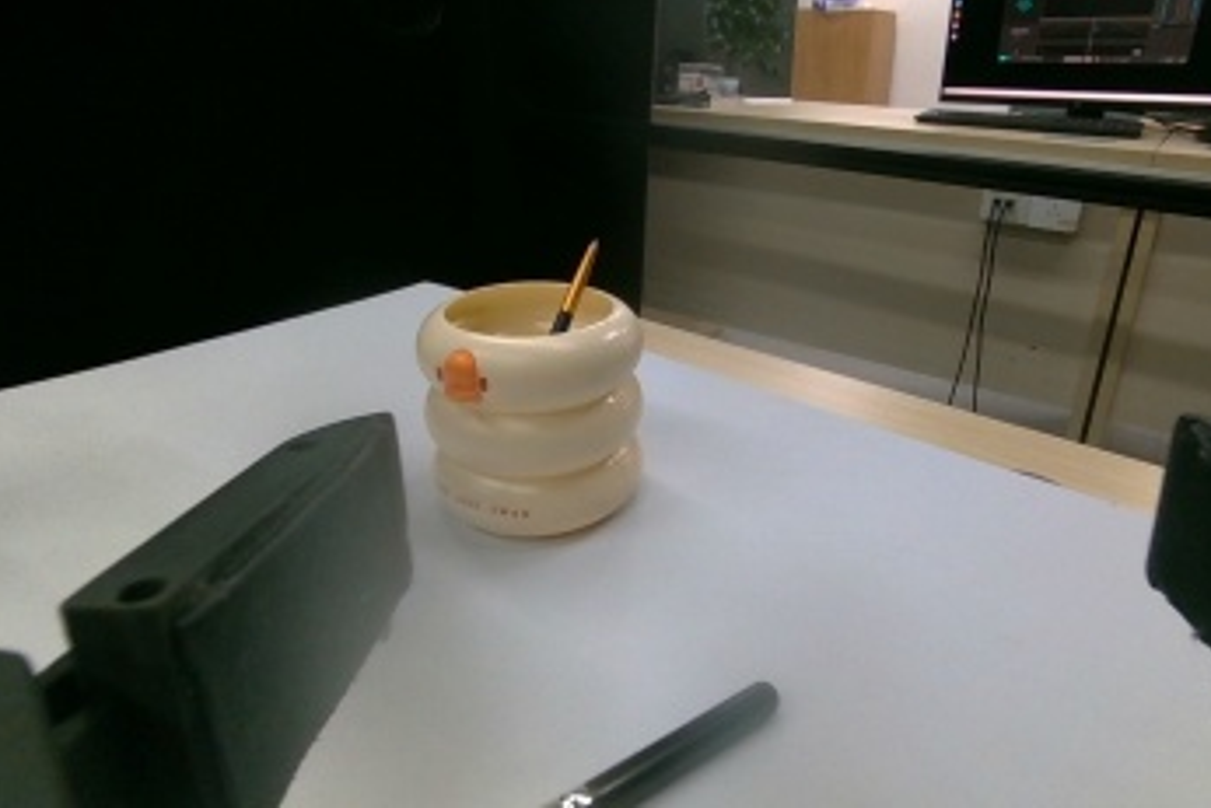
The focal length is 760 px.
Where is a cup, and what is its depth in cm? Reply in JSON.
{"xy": [533, 410], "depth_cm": 32.3}
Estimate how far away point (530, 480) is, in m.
0.338
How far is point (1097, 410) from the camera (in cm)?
144.3
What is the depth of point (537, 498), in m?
0.339
